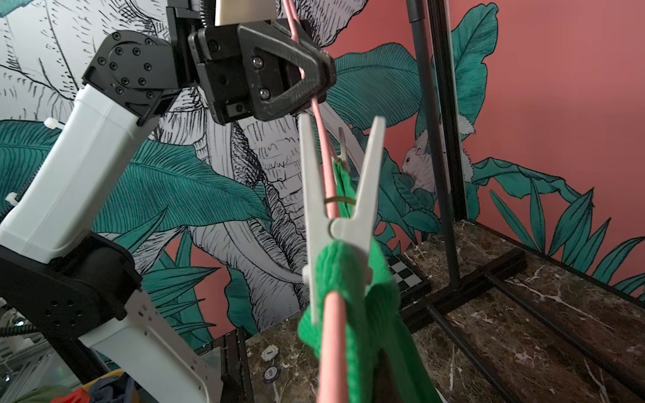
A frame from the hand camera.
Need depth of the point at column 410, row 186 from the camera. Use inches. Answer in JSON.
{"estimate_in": 35.0}
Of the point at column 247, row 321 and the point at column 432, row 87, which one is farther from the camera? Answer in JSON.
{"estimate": "point at column 247, row 321"}
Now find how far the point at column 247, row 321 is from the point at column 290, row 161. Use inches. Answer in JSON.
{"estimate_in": 16.1}
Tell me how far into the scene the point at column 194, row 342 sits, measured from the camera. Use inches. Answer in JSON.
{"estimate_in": 31.8}
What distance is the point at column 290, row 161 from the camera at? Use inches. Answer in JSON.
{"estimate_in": 29.5}
